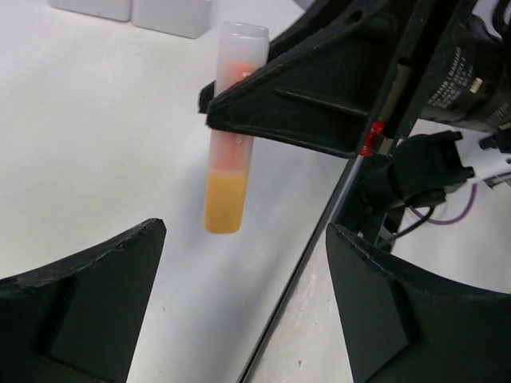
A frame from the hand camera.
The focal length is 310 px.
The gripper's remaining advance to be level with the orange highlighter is 65 millimeters.
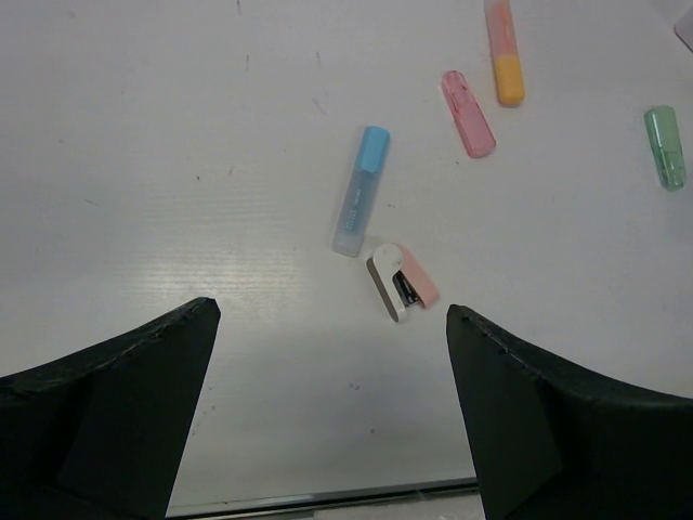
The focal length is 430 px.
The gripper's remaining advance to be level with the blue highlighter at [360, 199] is 193 millimeters.
